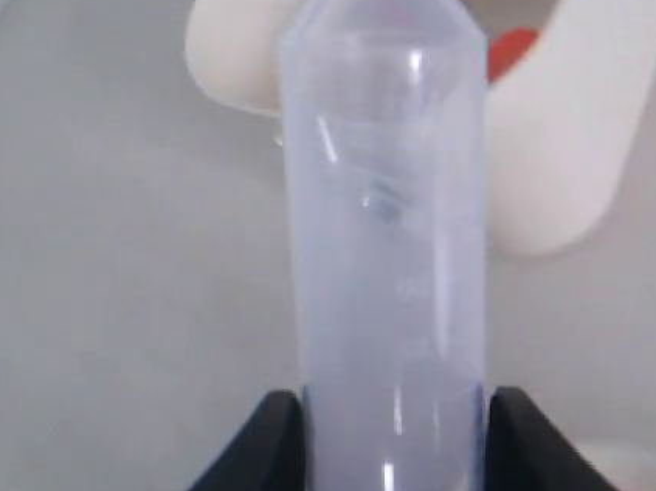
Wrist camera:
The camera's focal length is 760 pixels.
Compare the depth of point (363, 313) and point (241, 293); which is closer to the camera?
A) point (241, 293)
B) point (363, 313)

B

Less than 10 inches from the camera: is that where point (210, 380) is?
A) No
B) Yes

A

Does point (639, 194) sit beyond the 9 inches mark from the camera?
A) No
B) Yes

B

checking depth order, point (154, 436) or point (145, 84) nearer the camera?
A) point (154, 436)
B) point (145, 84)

A

